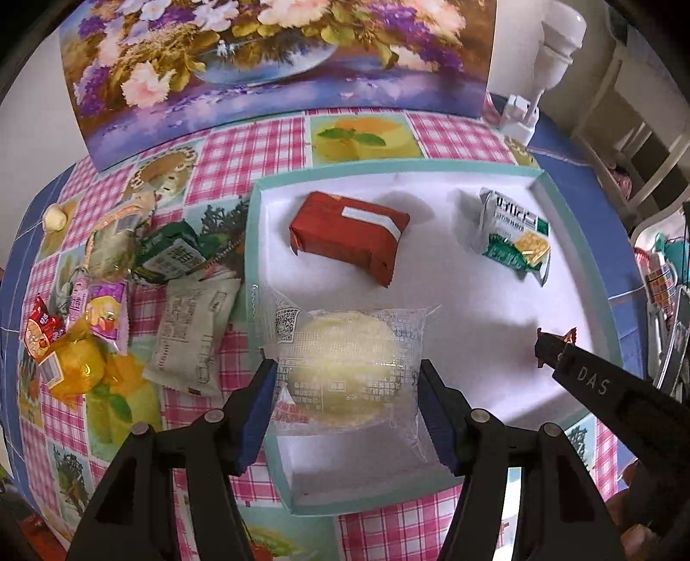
Say the depth of the green-and-white cracker packet at 515,234. (Unit: mm) Answer: About 170 millimetres.
Between the green-and-white cracker packet at 515,234 and point 171,275, what's the distance, in mm? Answer: About 273 millimetres.
what depth is the red packet at 349,236 at
(Unit: mm) Answer: About 168 millimetres.
Could you estimate how far the white packet at 193,337 is from the camera, in mm? Answer: About 153 millimetres.
Which one is closer to the lens, point 171,275 or point 248,121, in this image? Answer: Point 171,275.
I'd like to know the distance between the white packet at 193,337 and the green packet at 171,253. (Unit: mm) Answer: About 62 millimetres.
i need the depth for point 252,156
(Unit: mm) Answer: About 234 millimetres.
